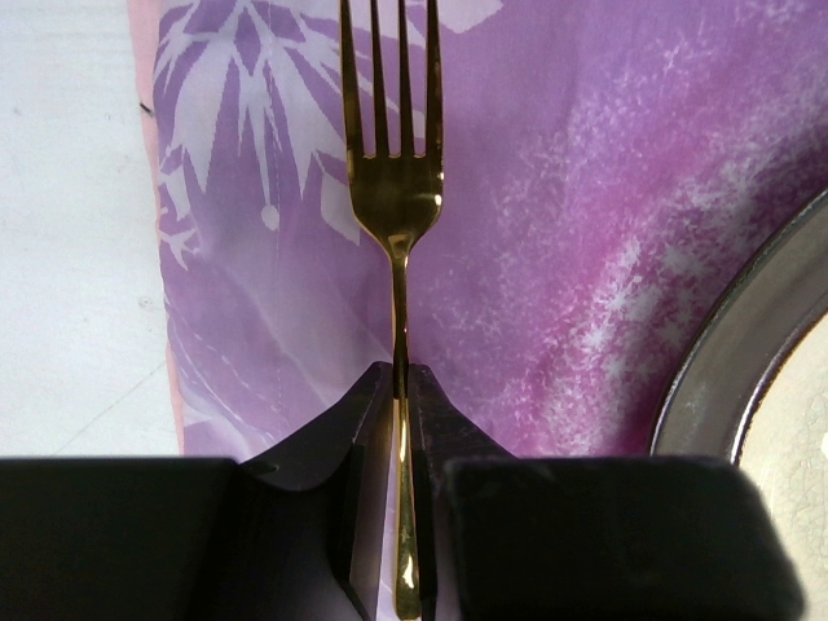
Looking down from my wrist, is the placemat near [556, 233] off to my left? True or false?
false
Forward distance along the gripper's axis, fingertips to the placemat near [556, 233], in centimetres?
I'd say 1.9 centimetres.
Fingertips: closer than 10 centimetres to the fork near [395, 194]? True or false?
true
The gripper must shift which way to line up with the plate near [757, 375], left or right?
Right, that's it.
